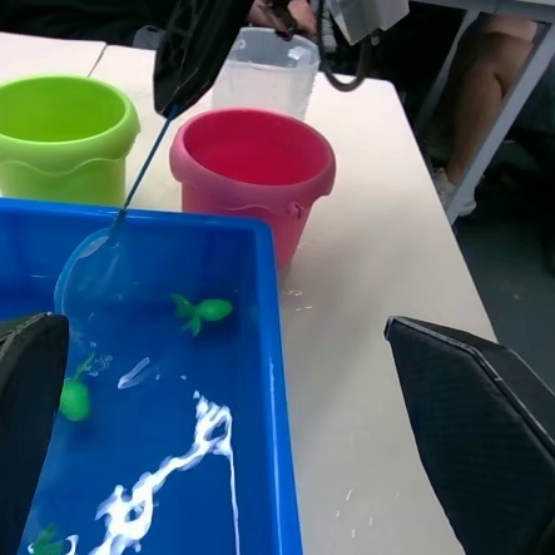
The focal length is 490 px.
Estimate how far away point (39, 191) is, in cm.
32.6
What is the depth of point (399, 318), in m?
0.098
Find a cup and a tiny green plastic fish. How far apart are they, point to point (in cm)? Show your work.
Cup: at (53, 155), depth ≈ 31.3 cm
Tiny green plastic fish: at (212, 310), depth ≈ 30.5 cm
Offset across the image ≈ 14.2 cm
Depth offset = 31.3 − 30.5 = 0.8 cm
Total distance = √(offset across the image² + depth offset²) = √(14.2² + 0.8²) = 14.2 cm
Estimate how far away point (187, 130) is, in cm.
33.3
